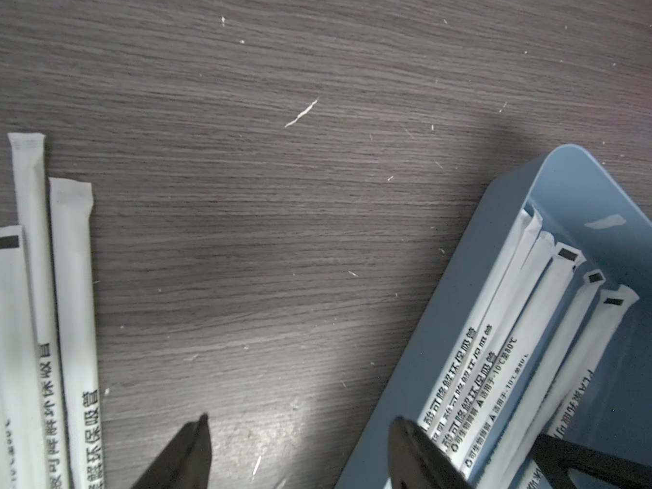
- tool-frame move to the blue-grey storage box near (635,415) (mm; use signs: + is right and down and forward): (233, 99, 89)
